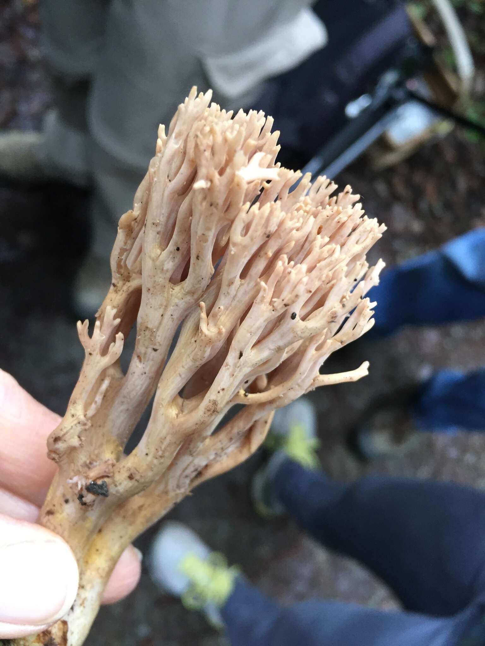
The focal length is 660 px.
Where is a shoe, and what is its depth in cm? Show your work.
Location: (285, 446)
Edges: (259, 513), (308, 400)
Size in pixels = sqrt((308 - 259)^2 + (513 - 400)^2) = 123 px
Physical size: about 24.0 cm
Depth = focal length * physical size / size in pixels = 660 * 24.0 / 123 = 128.8 cm
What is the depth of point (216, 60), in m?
0.823
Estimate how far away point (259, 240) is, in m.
0.570
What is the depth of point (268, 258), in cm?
57.9
